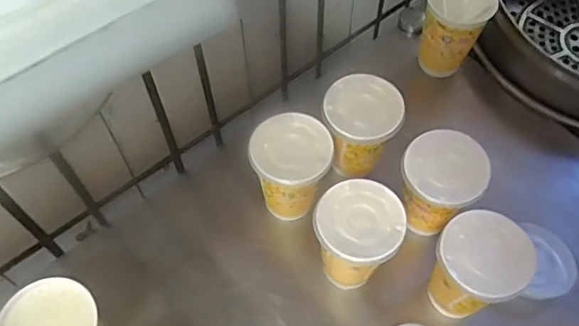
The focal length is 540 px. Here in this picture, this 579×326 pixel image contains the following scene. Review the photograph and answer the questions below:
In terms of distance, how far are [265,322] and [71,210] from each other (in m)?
0.259

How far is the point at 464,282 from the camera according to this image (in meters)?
0.438

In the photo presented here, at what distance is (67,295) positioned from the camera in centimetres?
43.6

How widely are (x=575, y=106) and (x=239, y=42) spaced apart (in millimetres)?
391

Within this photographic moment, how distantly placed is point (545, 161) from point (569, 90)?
0.086 metres

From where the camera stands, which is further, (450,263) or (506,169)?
(506,169)

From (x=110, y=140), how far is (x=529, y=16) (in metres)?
0.594

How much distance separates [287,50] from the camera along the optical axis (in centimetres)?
68.6

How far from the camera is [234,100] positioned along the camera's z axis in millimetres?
680

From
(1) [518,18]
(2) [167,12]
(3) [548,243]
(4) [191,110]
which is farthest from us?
(1) [518,18]

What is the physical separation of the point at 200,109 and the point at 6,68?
484 millimetres

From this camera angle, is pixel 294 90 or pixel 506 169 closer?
pixel 506 169

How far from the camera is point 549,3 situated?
782mm

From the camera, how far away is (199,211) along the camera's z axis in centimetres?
71.4

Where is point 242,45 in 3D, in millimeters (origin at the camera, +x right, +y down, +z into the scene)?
(-52, -132, 613)

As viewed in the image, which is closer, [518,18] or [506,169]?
[506,169]

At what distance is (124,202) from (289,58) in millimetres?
274

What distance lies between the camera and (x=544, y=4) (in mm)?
785

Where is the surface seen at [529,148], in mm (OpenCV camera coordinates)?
(288, -18, 654)

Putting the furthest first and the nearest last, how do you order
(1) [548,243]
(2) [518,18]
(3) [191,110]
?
(2) [518,18]
(3) [191,110]
(1) [548,243]

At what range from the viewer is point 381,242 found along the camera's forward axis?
1.512 feet

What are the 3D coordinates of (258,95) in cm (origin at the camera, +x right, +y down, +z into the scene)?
(-4.0, -8.7, 70.8)

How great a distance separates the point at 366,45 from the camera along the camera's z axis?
797mm
